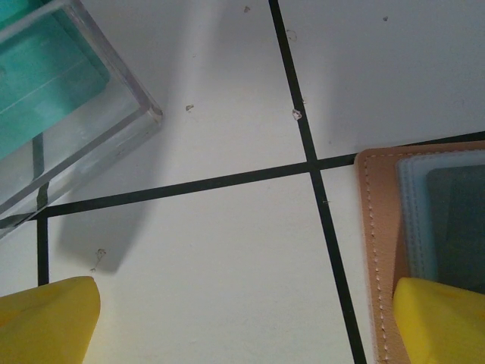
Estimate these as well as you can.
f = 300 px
Q: Sideways, where's the tan card holder at (374, 163) compared to the fingertips, in centimeters? Round it.
A: Right by 5 cm.
Q: vertical distance from gripper axis to the tan card holder at (374, 163) (end-effector frame), in centimeters? Round it.
A: Up by 3 cm.
